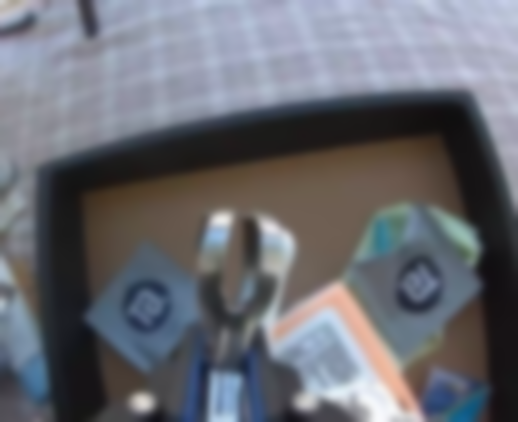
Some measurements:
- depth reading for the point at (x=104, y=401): 0.208 meters
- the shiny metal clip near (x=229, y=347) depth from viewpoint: 0.100 meters
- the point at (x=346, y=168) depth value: 0.248 meters
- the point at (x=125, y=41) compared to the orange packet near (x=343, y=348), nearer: The orange packet near (x=343, y=348)
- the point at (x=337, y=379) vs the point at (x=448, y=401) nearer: The point at (x=337, y=379)
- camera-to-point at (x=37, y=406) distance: 0.211 meters
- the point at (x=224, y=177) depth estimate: 0.250 meters
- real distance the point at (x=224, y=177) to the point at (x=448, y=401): 0.228 meters
